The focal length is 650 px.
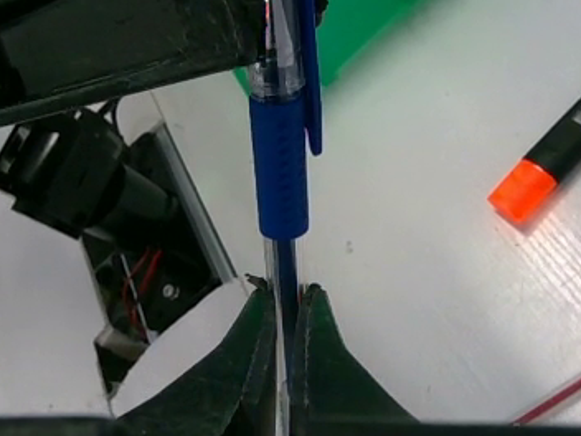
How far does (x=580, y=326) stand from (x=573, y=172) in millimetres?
92

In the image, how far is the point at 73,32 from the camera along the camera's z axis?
0.446 feet

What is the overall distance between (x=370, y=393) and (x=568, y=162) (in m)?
0.320

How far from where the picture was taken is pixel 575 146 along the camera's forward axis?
363 mm

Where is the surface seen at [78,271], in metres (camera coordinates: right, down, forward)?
(-0.193, 0.049, 0.600)

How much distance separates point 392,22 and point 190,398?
18.27 inches

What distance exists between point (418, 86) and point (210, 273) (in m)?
0.207

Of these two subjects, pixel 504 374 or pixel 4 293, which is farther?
pixel 4 293

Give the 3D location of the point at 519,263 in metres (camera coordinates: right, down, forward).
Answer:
(0.132, 0.026, 0.368)

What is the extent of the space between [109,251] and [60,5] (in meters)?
0.469

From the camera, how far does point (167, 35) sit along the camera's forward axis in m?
0.121

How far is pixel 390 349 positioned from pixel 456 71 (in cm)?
19.9

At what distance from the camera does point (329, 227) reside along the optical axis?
1.504ft

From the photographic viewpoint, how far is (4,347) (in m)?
0.618

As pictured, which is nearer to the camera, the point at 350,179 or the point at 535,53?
the point at 535,53

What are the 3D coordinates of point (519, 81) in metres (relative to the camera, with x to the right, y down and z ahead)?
(0.150, -0.089, 0.418)

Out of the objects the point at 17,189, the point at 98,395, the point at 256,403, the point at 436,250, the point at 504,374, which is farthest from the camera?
the point at 98,395

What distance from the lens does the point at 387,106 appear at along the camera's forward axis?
473 millimetres

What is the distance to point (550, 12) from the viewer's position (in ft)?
1.397

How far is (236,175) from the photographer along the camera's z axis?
535 millimetres

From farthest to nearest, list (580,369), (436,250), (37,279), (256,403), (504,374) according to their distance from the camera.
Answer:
(37,279) > (436,250) > (504,374) > (580,369) > (256,403)

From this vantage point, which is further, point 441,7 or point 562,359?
point 441,7

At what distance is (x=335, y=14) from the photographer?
0.471 metres
